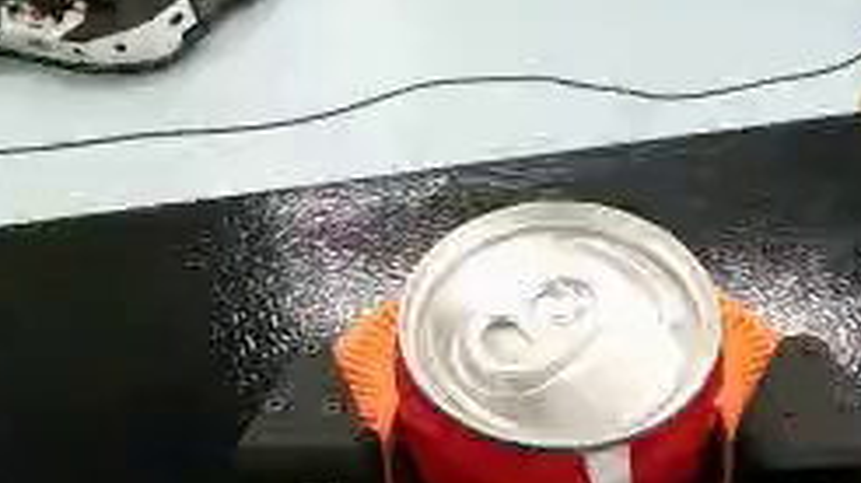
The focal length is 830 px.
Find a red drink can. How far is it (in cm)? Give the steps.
Location: (561, 323)
Edges: (414, 462), (701, 462)
Size in pixels = 701 - 414 = 287 px
Physical size ~ 4.8 cm
Distance from the camera = focal length * physical size / size in pixels = 830 * 4.8 / 287 = 13.9 cm
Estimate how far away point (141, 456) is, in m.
0.240
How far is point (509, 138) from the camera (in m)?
1.679
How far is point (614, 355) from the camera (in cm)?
13.9
